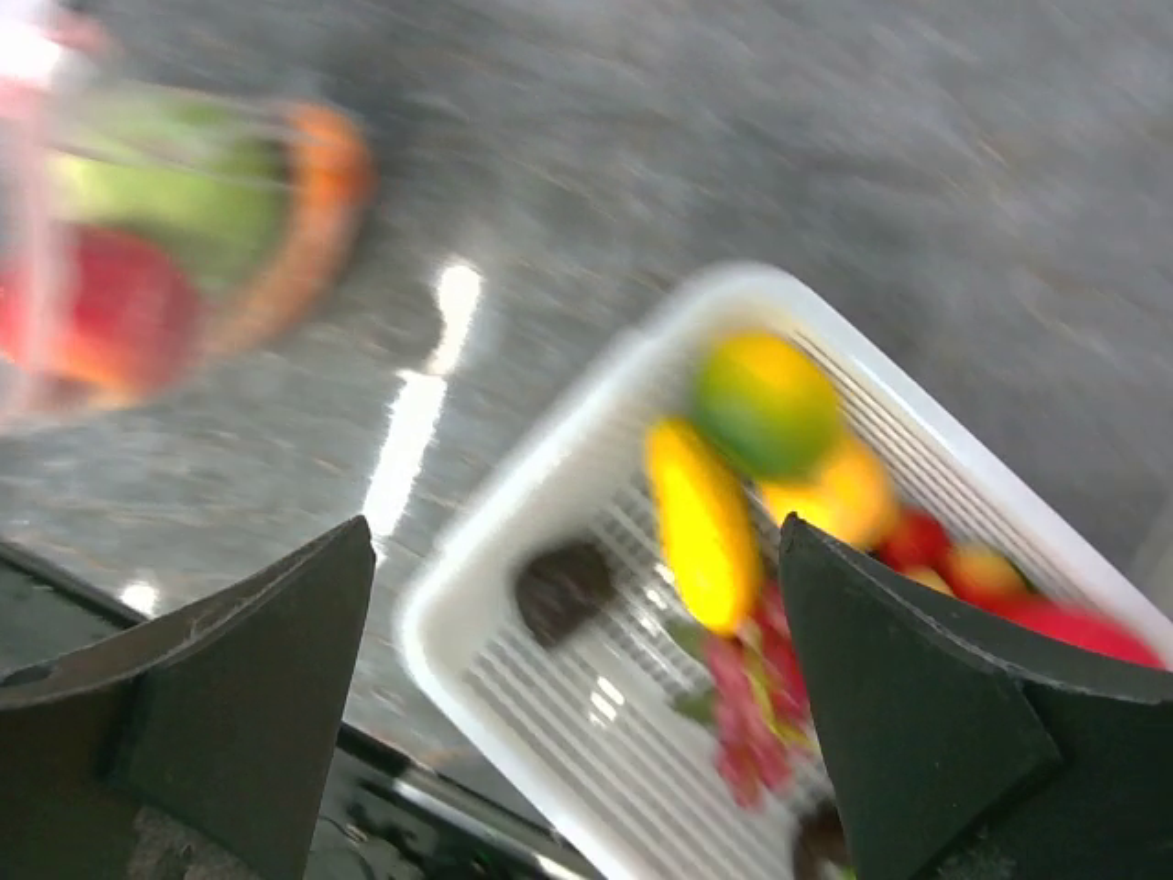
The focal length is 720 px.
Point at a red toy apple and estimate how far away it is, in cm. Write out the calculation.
Location: (123, 349)
Edge pixels: (74, 381), (127, 234)
Span in pixels = √((127 - 74)² + (381 - 234)²) = 156 px
Real span ≈ 7.0 cm
Depth = focal length · real span / span in pixels = 720 · 7.0 / 156 = 32.3 cm
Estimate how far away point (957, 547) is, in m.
0.357
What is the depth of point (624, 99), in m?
0.402
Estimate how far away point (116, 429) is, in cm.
49.6
